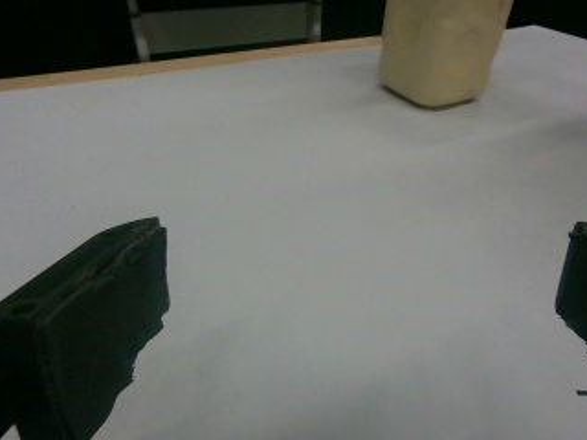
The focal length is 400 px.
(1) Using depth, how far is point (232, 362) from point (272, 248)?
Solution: Approximately 6.6 cm.
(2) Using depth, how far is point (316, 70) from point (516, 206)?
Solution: Approximately 25.9 cm.
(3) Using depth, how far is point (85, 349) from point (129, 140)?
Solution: Approximately 25.8 cm.
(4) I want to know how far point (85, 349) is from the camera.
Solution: I'd estimate 6.4 cm.
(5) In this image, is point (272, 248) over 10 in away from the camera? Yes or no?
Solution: no
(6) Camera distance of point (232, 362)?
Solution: Looks like 15.9 cm.
